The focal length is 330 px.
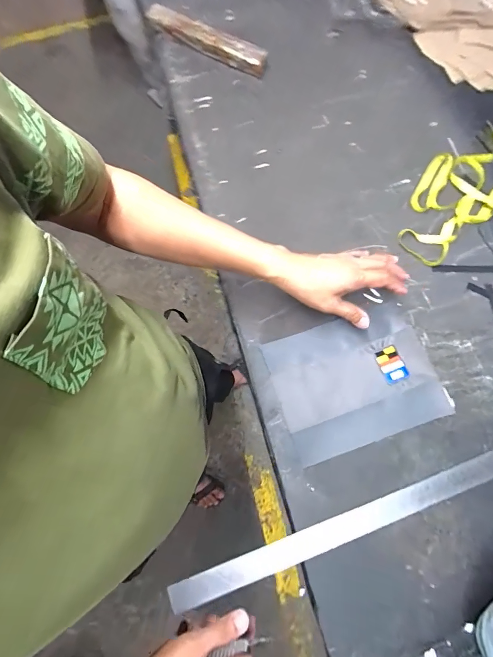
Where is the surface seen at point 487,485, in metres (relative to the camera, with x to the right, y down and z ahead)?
(0.316, 0.206, 0.431)

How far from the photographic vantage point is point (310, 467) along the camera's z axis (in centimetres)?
44.3

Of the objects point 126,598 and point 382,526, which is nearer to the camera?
point 382,526

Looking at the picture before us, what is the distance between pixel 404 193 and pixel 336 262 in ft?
0.832

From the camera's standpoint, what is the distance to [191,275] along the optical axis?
1485 mm

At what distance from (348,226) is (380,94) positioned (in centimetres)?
29.1

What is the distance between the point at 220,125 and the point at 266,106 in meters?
0.100

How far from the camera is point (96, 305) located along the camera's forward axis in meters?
0.271

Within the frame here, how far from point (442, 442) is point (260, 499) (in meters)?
0.962

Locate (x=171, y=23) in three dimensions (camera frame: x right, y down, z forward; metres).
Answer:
(-0.153, -0.626, 0.675)

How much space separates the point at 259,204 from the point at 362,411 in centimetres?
38.2

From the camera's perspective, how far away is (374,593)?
0.410 m

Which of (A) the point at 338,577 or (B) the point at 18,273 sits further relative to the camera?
(A) the point at 338,577

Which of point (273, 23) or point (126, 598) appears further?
point (126, 598)

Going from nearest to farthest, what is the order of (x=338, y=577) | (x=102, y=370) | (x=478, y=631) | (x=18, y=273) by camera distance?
(x=18, y=273), (x=102, y=370), (x=478, y=631), (x=338, y=577)

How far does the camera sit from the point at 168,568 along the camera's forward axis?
1182mm

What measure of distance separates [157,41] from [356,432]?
86.0cm

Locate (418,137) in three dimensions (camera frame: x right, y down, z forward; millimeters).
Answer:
(314, -349, 589)

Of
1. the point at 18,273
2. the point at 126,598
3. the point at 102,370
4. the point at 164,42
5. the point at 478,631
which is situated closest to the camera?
the point at 18,273

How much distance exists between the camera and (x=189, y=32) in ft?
2.182

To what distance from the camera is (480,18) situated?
675mm

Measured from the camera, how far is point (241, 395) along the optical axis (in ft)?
4.419

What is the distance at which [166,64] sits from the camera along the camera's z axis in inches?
26.32
